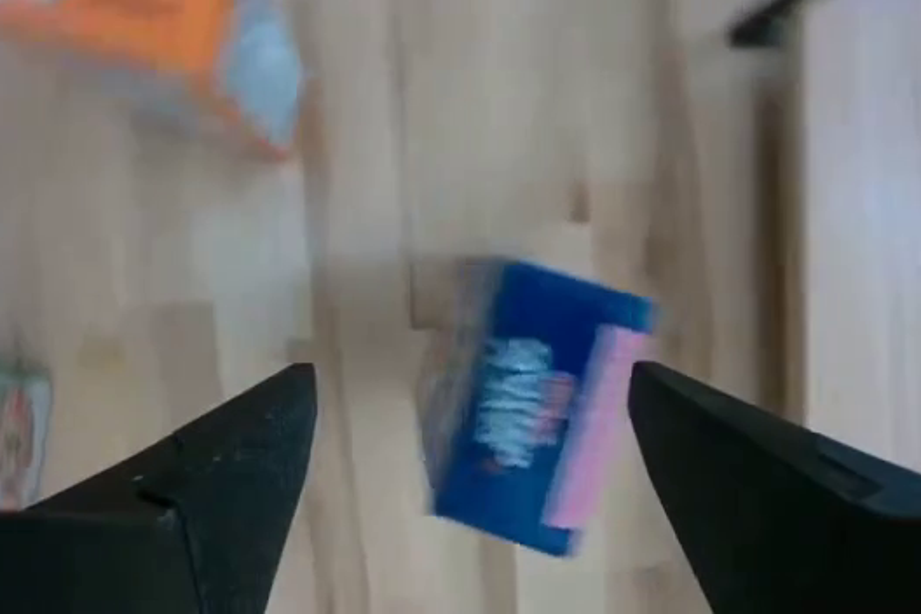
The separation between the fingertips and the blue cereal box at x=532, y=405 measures 3.8 centimeters.
